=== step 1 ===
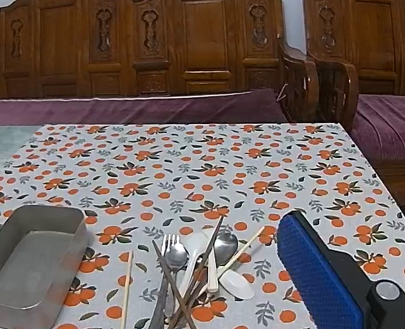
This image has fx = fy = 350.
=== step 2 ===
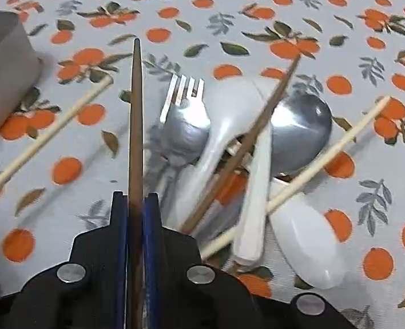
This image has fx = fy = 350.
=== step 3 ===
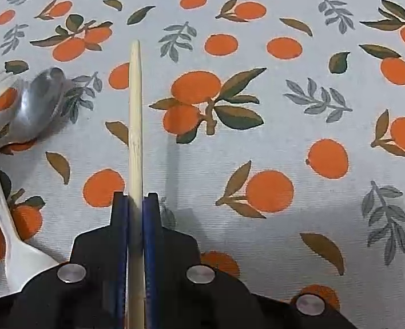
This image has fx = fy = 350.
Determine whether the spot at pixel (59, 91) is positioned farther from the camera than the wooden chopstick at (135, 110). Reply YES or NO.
YES.
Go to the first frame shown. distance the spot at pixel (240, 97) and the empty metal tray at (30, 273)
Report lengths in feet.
3.8 ft.
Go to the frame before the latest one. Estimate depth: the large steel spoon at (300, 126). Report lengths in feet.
0.6 ft.
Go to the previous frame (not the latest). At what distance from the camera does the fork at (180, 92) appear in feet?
0.8 ft.
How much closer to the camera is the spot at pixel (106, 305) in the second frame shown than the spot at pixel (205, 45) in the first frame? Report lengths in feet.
4.6 ft.
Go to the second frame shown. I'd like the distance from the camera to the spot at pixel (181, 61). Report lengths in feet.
0.9 ft.
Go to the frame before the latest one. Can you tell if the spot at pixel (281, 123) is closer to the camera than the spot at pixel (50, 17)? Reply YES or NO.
YES.
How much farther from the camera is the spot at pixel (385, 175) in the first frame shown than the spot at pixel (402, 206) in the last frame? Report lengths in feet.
2.8 ft.
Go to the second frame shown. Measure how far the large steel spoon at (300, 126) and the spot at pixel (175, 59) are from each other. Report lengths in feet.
0.4 ft.
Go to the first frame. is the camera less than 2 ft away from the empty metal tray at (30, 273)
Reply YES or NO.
YES.
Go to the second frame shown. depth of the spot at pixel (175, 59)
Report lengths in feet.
0.9 ft.
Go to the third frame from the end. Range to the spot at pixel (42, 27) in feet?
4.9 ft.
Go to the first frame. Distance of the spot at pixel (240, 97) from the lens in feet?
4.8 ft.
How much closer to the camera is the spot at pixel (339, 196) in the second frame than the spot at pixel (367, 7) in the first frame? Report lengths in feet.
3.9 ft.
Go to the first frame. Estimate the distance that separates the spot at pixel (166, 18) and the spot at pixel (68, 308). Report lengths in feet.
4.4 ft.
